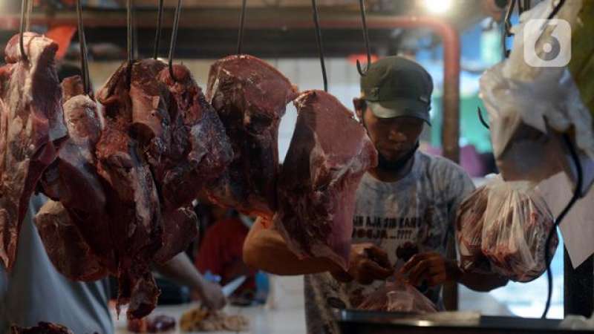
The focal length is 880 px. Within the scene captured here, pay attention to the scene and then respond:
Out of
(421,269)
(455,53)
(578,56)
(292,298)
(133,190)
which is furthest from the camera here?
(292,298)

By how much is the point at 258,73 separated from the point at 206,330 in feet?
8.87

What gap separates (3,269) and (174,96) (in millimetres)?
1060

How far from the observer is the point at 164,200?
1.96 m

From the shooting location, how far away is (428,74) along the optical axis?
9.24ft

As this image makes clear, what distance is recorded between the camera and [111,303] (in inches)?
210

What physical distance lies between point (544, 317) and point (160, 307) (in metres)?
4.38

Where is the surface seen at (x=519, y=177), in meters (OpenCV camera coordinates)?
(0.37, 0.02, 1.47)

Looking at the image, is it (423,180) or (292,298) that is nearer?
(423,180)

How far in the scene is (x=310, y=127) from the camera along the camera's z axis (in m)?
2.12

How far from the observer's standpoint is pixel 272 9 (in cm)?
492

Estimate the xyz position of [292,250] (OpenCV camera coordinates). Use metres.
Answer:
(-0.01, 0.20, 2.15)

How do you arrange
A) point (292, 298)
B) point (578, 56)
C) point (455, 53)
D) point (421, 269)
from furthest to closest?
point (292, 298), point (455, 53), point (421, 269), point (578, 56)

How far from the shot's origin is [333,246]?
208 centimetres

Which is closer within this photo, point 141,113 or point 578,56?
point 578,56

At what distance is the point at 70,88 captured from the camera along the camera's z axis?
2.10 metres

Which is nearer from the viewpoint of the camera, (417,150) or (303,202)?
(303,202)

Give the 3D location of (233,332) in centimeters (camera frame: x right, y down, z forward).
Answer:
(-32, 84, 449)

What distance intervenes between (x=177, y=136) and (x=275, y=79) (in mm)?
318

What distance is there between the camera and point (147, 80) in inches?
78.0

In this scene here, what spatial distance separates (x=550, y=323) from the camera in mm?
1418

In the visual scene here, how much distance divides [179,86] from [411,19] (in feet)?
9.60

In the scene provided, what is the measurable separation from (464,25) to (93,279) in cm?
307
